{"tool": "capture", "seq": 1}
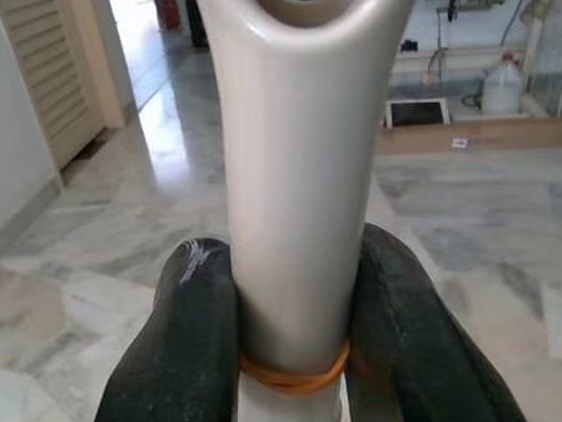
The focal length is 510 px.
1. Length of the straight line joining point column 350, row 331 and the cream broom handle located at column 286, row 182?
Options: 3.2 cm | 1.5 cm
3.2 cm
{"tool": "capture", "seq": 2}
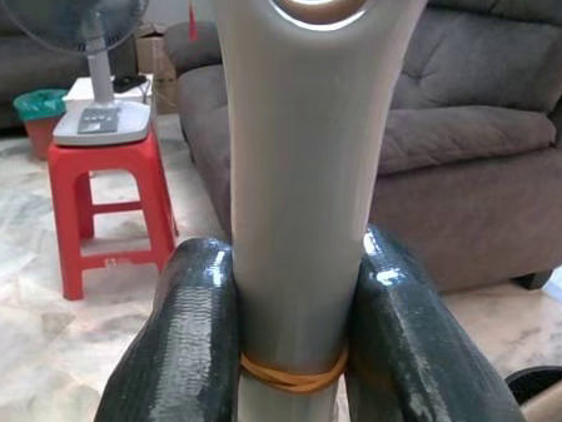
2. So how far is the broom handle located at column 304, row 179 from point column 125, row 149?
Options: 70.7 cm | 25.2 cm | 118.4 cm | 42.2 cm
118.4 cm
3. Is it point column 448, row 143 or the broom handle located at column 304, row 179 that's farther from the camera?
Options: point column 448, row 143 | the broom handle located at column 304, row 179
point column 448, row 143
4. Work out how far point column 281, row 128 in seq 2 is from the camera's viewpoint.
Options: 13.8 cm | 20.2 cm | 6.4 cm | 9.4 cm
6.4 cm
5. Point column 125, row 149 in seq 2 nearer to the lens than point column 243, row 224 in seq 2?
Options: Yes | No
No
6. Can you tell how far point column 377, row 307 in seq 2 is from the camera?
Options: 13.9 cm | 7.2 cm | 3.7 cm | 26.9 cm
7.2 cm
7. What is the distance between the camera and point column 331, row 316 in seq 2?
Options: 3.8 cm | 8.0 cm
8.0 cm
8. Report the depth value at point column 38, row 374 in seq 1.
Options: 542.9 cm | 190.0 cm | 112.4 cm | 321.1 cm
112.4 cm
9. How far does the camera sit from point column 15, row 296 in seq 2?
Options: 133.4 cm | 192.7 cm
133.4 cm
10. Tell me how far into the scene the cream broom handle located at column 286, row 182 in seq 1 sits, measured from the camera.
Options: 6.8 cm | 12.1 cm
6.8 cm
